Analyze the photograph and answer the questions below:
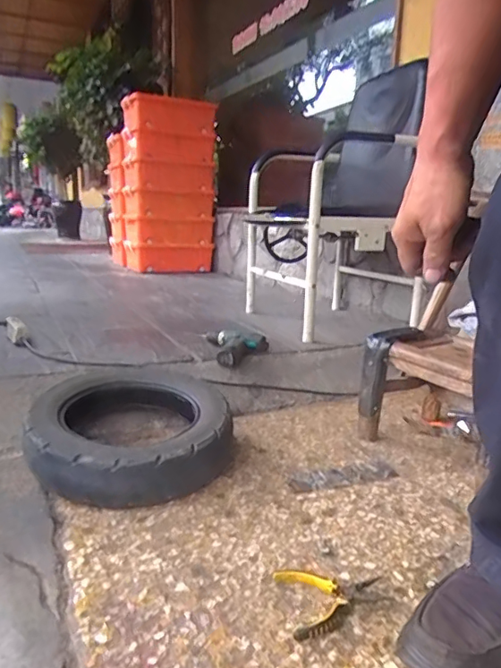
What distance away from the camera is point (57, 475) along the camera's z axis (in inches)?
32.77

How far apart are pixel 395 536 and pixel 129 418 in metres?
0.609

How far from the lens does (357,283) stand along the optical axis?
2.035m

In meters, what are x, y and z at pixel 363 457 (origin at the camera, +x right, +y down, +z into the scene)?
(0.232, 0.252, 1.046)

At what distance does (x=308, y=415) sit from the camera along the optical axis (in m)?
1.251

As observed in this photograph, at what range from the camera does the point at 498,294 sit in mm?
359

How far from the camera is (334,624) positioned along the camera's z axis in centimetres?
61.8

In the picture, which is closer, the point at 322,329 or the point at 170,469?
the point at 170,469

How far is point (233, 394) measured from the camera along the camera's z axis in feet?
4.159

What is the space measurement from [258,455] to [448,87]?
0.789 metres

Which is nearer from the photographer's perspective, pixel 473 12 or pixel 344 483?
pixel 473 12

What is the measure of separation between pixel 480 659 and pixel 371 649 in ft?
0.597

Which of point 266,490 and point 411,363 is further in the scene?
point 411,363

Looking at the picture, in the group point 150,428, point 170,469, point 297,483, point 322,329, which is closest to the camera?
point 170,469

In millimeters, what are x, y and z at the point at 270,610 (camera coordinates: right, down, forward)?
(26, 352, 650)

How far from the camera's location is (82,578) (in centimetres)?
69.6

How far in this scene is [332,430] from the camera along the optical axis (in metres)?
1.180

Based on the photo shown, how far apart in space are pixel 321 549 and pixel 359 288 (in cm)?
139.3

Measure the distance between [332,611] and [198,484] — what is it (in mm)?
373

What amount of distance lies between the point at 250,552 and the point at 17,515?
0.397 meters

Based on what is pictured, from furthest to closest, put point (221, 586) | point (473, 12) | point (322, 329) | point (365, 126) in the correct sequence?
point (322, 329) → point (365, 126) → point (221, 586) → point (473, 12)

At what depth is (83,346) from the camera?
1405mm

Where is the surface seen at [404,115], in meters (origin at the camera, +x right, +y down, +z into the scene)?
(0.494, -0.701, 1.634)
